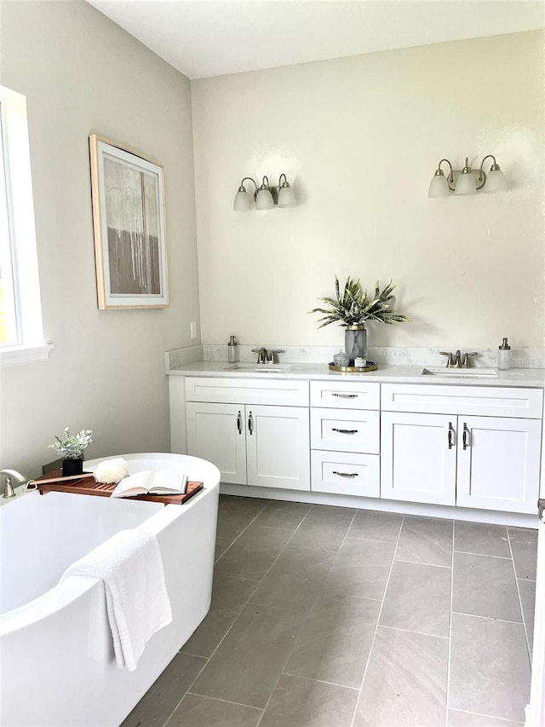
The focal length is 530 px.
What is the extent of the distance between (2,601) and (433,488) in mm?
2147

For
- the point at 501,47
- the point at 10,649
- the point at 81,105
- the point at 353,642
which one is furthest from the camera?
the point at 501,47

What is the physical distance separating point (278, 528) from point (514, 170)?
246cm

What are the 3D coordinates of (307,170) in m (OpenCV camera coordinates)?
(0.23, -1.27, 3.52)

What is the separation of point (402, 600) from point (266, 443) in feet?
4.19

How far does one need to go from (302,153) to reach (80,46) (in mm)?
1477

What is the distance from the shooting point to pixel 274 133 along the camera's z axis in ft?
11.7

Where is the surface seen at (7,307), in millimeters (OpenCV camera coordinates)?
(-1139, -241, 2295)

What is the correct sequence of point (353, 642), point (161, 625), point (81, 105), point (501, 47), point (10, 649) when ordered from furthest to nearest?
point (501, 47)
point (81, 105)
point (353, 642)
point (161, 625)
point (10, 649)

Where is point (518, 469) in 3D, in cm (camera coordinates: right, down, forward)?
(129, 56, 281)

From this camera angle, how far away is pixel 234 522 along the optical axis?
3.04 metres

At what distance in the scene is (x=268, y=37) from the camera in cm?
307

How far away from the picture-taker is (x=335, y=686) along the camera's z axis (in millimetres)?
1771

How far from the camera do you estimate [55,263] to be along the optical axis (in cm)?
244

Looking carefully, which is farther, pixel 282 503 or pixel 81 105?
pixel 282 503

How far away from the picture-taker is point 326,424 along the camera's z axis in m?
3.15

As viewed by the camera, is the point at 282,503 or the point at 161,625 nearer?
the point at 161,625

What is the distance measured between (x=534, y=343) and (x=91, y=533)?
2625mm

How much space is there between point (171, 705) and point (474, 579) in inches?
55.5

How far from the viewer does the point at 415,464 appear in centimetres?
299

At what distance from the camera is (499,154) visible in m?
3.14

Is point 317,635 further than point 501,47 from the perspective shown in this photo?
No

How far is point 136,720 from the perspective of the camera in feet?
5.40
